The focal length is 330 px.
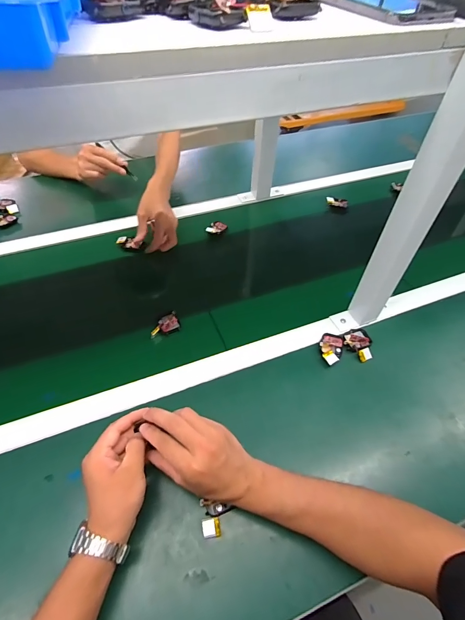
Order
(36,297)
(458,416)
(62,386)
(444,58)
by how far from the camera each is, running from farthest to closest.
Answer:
(36,297) → (62,386) → (458,416) → (444,58)

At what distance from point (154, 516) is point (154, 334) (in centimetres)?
26.9

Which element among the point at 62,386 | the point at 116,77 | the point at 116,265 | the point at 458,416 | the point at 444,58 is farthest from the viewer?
the point at 116,265

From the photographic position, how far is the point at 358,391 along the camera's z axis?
520 millimetres

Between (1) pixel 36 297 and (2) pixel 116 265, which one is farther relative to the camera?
(2) pixel 116 265

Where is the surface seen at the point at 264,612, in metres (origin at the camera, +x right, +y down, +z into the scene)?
(0.033, 0.320, 0.352)

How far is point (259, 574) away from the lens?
14.71 inches

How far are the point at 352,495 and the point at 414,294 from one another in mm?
960

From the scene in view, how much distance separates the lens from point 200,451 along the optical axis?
361 mm

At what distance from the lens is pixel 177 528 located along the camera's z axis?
402 mm

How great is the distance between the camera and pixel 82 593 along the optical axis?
0.313 m

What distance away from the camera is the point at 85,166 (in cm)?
76.7

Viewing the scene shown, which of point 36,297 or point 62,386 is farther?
point 36,297

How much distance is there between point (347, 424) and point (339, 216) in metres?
0.542

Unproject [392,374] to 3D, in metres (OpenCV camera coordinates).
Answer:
(0.257, 0.104, 0.534)

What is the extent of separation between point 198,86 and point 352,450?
0.470 metres

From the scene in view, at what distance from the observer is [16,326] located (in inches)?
27.02

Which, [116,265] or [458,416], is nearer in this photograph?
[458,416]

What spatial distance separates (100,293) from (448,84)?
3.357 feet

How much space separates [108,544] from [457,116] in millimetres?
564

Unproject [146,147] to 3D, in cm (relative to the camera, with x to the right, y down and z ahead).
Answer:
(-26.2, -49.7, 101.6)

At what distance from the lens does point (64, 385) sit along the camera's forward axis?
21.78 inches

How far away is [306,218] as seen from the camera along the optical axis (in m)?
0.892
